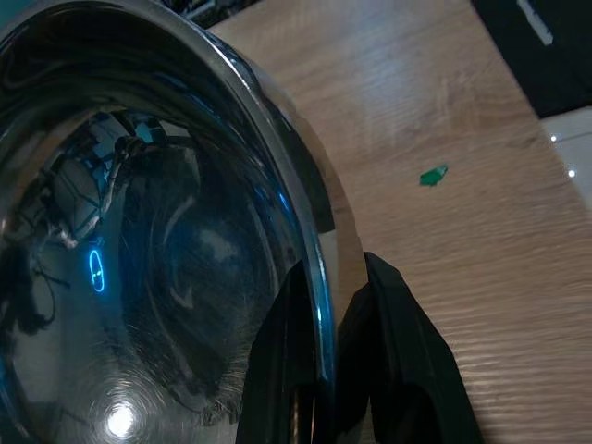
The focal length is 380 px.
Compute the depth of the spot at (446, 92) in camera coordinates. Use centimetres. Approximately 19.8 centimetres.
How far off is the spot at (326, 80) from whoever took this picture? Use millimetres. Approximately 255 millimetres.
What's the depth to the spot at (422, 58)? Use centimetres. Approximately 21.8 centimetres.
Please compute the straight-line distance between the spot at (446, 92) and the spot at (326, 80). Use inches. Approximately 3.4 inches.
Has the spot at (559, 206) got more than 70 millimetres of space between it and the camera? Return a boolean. True
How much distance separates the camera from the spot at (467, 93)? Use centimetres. Approximately 18.9 centimetres.
